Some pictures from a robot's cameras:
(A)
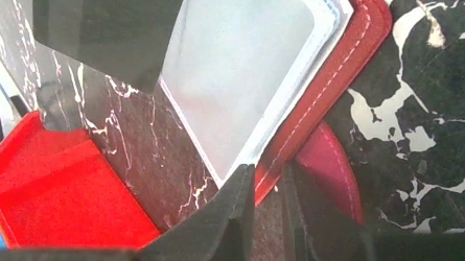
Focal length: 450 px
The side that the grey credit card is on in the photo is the left.
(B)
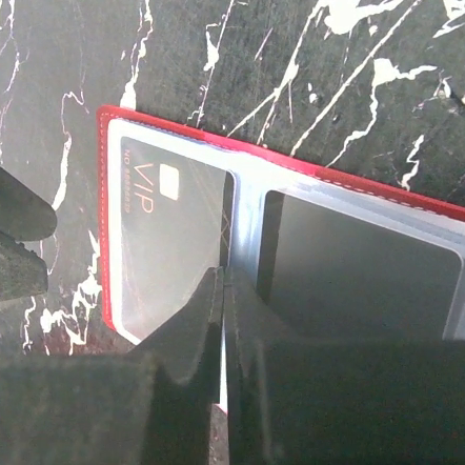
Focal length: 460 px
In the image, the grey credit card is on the right.
